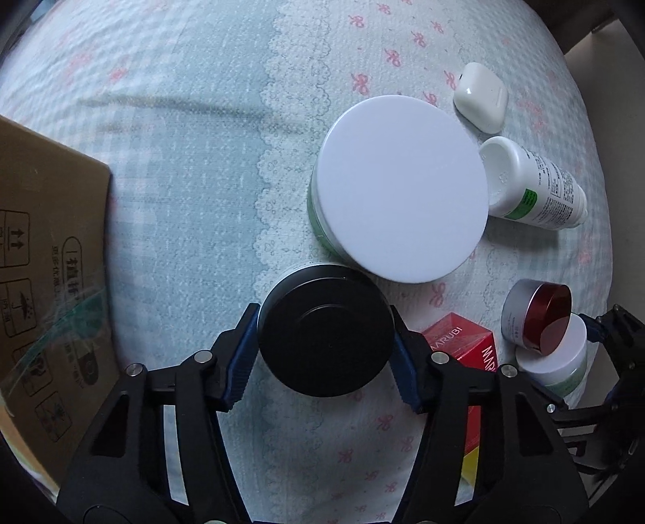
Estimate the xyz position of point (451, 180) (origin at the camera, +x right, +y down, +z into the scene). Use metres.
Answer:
(0.045, -0.023, 0.077)

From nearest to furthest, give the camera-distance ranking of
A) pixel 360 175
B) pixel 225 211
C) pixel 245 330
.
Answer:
pixel 360 175 → pixel 245 330 → pixel 225 211

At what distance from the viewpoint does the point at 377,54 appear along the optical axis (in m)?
0.122

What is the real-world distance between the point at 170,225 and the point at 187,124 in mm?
56

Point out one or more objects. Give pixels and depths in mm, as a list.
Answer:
- black-lidded jar (325, 331): 89 mm

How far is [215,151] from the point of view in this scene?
0.114 metres

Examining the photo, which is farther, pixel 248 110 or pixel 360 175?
pixel 248 110

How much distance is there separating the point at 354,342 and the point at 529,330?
0.131 m

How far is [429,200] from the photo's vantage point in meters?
0.076

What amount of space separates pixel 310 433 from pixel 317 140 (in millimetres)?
173

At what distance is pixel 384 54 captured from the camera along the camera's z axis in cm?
12.3

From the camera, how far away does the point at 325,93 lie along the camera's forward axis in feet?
0.391

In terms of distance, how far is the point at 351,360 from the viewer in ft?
0.299

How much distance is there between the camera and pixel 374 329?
92mm

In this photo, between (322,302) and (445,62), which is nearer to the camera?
(322,302)

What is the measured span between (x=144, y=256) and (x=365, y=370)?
0.415 feet

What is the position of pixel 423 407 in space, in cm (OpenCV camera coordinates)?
(3.1, 5.0, 6.1)

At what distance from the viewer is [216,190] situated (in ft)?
0.380
